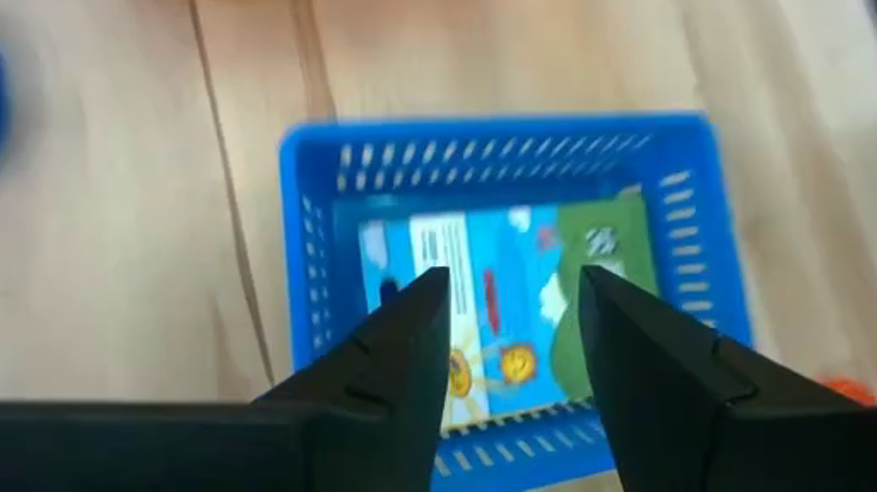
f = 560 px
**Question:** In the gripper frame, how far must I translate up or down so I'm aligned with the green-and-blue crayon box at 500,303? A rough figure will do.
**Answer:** down: 5 centimetres

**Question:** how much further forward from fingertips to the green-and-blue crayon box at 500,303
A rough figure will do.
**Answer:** roughly 7 centimetres

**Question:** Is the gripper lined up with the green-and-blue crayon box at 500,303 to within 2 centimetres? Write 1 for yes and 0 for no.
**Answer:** 0

